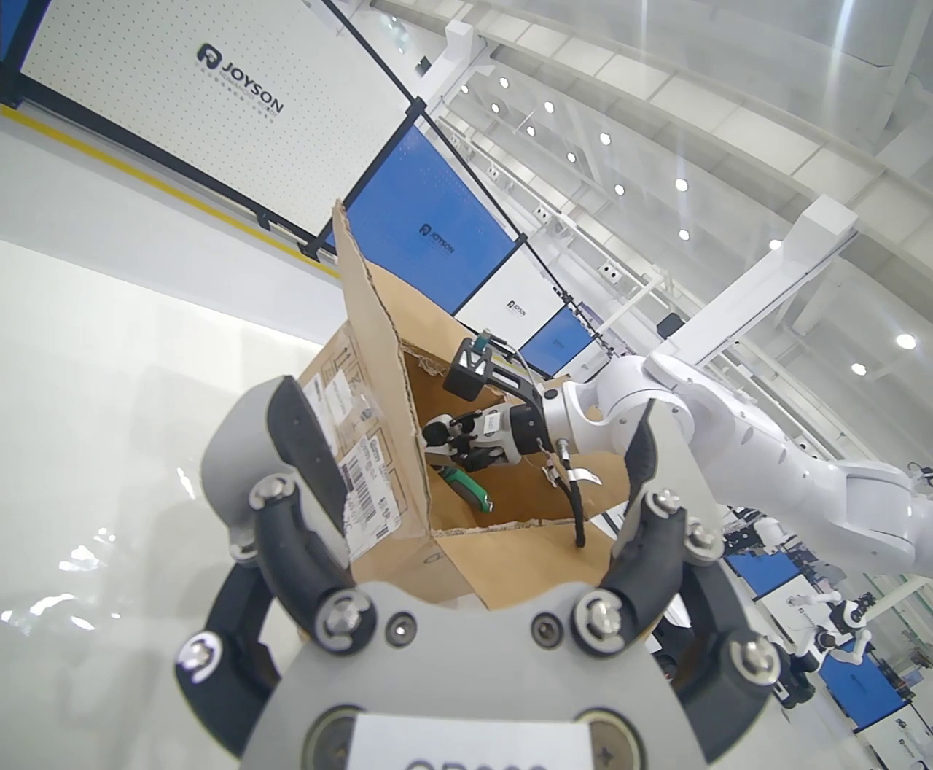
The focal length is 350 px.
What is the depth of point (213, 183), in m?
1.771
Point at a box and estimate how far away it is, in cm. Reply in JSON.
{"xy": [374, 380], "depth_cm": 27.9}
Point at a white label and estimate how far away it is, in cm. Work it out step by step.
Location: (370, 512)
Edge pixels: (353, 448), (376, 542)
Apparent size = √((376 − 353)² + (542 − 448)²) = 97 px
Physical size ≈ 7.5 cm
Distance from the camera = focal length × physical size ÷ apparent size = 350 × 7.5 ÷ 97 = 27.1 cm
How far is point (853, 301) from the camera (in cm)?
563.3
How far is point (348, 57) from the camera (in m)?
1.644
